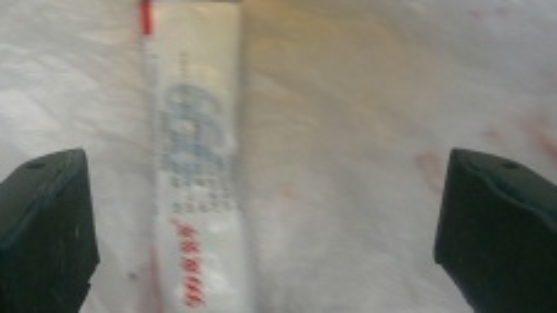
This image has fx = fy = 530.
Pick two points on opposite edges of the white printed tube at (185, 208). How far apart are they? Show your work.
Physical size ≈ 2.0 cm
Edge pixels: (157, 210), (238, 206)
Size in pixels = √((238 − 157)² + (210 − 206)²) = 81 px
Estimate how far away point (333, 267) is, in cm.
14.2
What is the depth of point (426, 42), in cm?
18.4
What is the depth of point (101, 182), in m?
0.144
